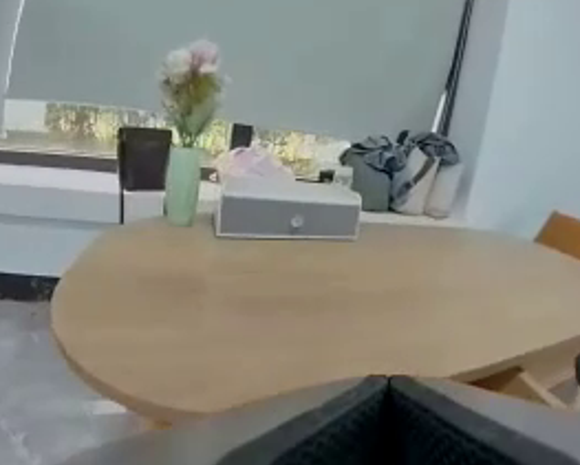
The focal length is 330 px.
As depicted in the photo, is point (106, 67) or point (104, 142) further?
point (104, 142)

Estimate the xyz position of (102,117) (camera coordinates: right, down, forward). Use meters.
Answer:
(-0.639, -0.368, 1.067)

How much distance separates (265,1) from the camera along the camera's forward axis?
1.023 m

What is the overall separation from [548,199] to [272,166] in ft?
4.388

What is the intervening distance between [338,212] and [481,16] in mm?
1252

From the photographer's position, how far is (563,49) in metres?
1.068

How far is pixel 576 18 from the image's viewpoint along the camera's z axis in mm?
1026

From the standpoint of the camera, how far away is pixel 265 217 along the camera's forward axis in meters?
0.514

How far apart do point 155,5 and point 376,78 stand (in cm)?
82.7

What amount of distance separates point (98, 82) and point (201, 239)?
86.0 centimetres

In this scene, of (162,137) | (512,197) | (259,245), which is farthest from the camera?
(512,197)

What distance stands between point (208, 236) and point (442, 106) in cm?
124.1

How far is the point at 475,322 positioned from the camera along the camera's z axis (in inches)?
12.56

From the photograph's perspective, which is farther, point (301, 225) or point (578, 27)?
point (578, 27)

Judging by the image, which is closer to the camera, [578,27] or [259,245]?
[259,245]

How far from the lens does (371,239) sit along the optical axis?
0.598 meters

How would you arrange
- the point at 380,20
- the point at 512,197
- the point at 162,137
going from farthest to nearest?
1. the point at 512,197
2. the point at 380,20
3. the point at 162,137

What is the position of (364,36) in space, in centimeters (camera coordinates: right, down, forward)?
(25.5, -75.2, 113.0)

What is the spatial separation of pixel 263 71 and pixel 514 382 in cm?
114.8

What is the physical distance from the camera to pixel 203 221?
584 mm

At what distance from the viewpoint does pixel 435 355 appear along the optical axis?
263 millimetres

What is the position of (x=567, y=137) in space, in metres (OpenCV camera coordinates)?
(1.352, -0.477, 1.237)

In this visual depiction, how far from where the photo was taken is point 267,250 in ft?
1.608
